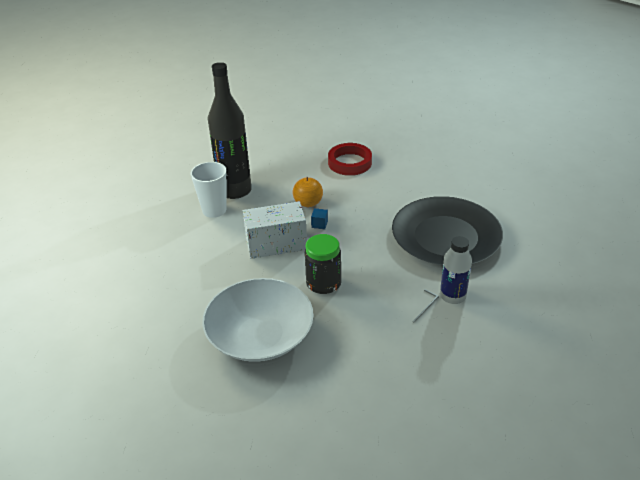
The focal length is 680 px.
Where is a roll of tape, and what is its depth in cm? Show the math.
Location: (347, 167)
Edges: (328, 159), (371, 159)
Apparent size = 371 - 328 = 43 px
Physical size ≈ 10.0 cm
Depth = focal length · physical size / apparent size = 680 · 10.0 / 43 = 158.1 cm
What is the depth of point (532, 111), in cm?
178.3
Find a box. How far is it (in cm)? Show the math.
Location: (275, 229)
Edges: (246, 234), (305, 225)
Apparent size = √((305 - 246)² + (234 - 225)²) = 60 px
Physical size ≈ 11.5 cm
Depth = focal length · physical size / apparent size = 680 · 11.5 / 60 = 130.3 cm
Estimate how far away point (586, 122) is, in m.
1.73
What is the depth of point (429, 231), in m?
1.41
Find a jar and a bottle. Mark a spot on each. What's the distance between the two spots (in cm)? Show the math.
Jar: pixel (323, 264), depth ≈ 122.9 cm
Bottle: pixel (456, 271), depth ≈ 120.5 cm
Offset in the image plane ≈ 23.5 cm
Depth offset = 122.9 - 120.5 = 2.4 cm
Straight-line distance = √(offset in the image plane² + depth offset²) = √(23.5² + 2.4²) = 23.6 cm
